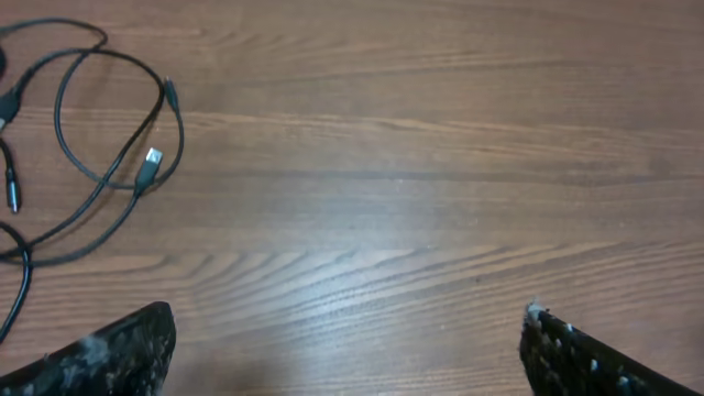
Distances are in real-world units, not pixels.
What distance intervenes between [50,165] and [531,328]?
0.436 m

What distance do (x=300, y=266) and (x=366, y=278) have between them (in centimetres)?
6.8

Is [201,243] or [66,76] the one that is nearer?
[201,243]

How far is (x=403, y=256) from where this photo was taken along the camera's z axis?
380 millimetres

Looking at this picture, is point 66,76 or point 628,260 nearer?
point 66,76

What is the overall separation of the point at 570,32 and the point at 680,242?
344 millimetres

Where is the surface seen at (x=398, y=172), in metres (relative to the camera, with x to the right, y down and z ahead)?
(0.052, -0.031, 0.414)

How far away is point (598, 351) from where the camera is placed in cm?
6.9

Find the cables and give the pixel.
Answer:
(110, 131)

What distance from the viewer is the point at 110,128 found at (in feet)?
1.223

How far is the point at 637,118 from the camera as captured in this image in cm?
51.5

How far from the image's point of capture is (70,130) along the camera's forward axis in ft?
1.197

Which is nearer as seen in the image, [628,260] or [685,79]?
[628,260]

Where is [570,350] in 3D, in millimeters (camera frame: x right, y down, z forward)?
(46, 32, 75)

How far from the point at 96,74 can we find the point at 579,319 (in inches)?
23.56

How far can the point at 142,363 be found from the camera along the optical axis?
8.2cm

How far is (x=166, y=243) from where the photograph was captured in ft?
1.124

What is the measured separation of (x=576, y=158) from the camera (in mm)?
468
